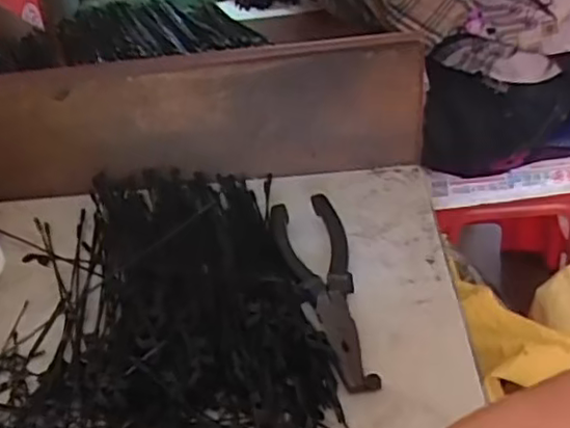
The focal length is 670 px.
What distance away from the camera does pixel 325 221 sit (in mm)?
522

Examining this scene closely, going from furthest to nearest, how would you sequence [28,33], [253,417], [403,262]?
[28,33] > [403,262] > [253,417]

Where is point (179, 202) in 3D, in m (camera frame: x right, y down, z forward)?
(-0.090, -0.010, 0.563)

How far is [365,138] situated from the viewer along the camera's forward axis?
0.574 meters

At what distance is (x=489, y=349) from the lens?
70.9cm

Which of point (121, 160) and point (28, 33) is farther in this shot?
point (28, 33)

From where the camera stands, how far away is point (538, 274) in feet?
5.036

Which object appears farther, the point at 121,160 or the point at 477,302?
the point at 477,302

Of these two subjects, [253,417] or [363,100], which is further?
[363,100]

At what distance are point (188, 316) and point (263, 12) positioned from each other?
59.6 cm

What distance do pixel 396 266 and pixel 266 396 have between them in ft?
0.488

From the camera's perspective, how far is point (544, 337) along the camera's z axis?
0.755 m

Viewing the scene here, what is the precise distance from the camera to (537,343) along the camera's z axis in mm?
737

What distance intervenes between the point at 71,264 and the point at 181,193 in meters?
0.115

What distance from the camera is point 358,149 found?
579mm

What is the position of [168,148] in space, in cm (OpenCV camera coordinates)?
(-10.1, -5.7, 57.9)

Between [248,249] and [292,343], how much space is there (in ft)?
0.346

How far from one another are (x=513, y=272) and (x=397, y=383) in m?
1.248

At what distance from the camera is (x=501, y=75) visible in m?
0.891

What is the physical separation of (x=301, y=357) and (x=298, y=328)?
0.068 feet

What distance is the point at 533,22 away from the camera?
2.839 feet

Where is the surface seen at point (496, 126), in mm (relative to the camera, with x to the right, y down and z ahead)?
(292, -121, 918)

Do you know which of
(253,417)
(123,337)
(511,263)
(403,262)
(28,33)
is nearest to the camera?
(253,417)
